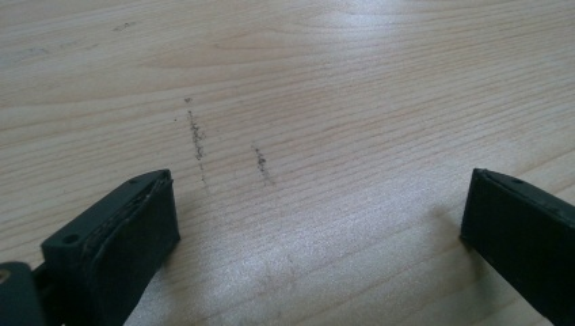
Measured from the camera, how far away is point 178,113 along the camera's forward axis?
0.388 feet

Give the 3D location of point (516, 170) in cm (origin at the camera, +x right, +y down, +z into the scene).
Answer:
(8.3, 0.3, 10.6)

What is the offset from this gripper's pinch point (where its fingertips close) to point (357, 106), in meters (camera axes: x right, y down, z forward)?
(0.018, -0.030, 0.005)

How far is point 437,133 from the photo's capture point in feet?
0.370

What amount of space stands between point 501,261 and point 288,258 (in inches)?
2.25

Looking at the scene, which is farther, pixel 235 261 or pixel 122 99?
pixel 122 99

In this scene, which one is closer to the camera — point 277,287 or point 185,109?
point 277,287

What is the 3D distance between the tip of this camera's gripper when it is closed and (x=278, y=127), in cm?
2.5

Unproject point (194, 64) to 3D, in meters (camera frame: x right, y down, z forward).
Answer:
(-0.041, -0.044, 0.130)

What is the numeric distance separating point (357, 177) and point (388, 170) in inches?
0.47

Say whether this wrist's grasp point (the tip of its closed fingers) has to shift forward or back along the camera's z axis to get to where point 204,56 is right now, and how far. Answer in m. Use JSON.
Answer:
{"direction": "forward", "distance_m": 0.019}

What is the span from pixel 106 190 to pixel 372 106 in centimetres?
10.5

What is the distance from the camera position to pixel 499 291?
0.288 ft

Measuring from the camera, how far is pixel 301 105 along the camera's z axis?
11.9cm

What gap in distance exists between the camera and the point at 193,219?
0.099 meters

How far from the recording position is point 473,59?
5.11 inches

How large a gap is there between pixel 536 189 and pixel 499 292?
0.039 m

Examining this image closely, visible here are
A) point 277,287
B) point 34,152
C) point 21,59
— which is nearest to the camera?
point 277,287

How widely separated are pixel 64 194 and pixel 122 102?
42 millimetres

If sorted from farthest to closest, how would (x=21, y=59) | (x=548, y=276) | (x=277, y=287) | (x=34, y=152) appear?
(x=21, y=59) → (x=34, y=152) → (x=277, y=287) → (x=548, y=276)

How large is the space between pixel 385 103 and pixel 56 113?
134 millimetres

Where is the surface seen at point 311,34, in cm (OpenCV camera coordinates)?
(1.1, -6.0, 13.7)

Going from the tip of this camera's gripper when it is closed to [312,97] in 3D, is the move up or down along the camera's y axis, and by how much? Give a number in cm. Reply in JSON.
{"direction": "up", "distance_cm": 3.5}

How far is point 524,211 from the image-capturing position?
0.066 meters

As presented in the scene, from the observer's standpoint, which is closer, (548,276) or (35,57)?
(548,276)

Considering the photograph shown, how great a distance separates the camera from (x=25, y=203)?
0.102m

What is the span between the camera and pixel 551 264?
0.061 metres
